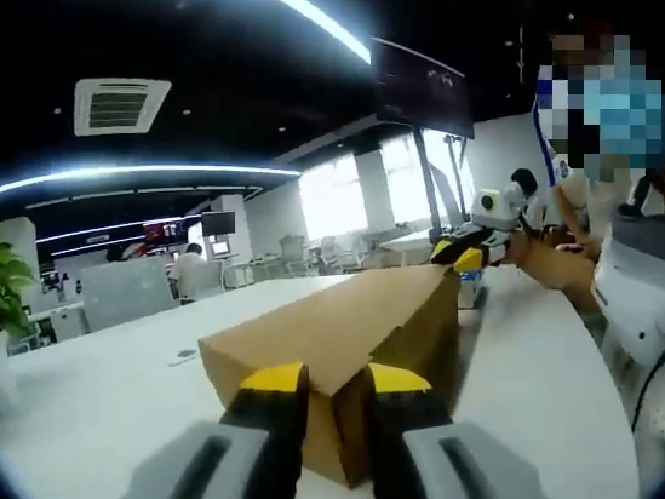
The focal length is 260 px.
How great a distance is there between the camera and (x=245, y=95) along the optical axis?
2489mm

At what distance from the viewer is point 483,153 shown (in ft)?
11.582

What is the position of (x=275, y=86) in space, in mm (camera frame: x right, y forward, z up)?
(-669, 2518, 1931)

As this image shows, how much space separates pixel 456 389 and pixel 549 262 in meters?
0.304

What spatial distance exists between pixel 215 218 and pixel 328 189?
8.466ft

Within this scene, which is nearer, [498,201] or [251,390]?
[251,390]

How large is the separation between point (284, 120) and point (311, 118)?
45.6 centimetres

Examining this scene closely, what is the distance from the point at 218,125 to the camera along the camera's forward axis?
2958mm

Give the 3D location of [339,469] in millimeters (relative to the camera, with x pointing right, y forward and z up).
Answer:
(5, 110, -132)

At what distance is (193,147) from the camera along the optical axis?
3.254m

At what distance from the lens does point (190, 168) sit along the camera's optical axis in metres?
3.726

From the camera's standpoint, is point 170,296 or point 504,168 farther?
point 504,168

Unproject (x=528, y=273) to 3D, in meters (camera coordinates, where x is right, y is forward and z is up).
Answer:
(0.349, 0.353, -0.040)

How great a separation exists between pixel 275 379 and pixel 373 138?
5.029 meters

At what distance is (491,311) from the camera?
352mm

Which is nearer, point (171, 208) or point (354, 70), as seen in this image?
point (354, 70)

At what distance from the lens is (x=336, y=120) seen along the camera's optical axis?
388.9 centimetres

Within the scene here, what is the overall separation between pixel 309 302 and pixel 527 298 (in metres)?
0.386

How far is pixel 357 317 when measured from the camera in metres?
0.195

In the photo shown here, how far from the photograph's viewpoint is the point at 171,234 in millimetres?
2891

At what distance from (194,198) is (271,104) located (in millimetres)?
3523

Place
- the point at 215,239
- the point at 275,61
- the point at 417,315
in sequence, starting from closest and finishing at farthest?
the point at 417,315
the point at 275,61
the point at 215,239

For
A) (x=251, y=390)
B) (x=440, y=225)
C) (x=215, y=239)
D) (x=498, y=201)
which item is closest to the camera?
(x=251, y=390)
